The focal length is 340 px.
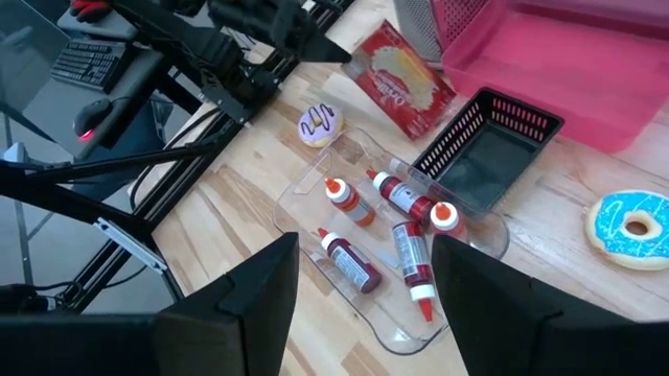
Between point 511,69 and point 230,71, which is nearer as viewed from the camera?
point 511,69

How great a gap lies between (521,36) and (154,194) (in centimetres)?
74.8

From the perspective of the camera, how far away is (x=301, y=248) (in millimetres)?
527

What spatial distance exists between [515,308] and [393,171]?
0.435 metres

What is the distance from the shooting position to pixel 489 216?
14.60 inches

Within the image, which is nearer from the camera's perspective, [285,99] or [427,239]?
[427,239]

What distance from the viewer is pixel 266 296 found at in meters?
0.071

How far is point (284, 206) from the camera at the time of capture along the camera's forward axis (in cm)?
58.0

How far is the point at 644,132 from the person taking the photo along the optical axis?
39.3cm

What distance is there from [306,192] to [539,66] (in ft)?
1.302

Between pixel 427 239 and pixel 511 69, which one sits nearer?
pixel 427 239

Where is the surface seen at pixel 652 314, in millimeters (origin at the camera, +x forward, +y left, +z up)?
(325, -307, -121)

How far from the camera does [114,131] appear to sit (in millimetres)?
891

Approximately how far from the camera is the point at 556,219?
0.394 m

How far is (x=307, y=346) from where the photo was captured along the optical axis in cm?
46.0

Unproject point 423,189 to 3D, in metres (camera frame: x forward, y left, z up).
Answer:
(0.432, -0.114, 0.000)

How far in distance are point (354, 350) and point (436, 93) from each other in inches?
14.90

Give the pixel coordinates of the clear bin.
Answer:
(314, 171)
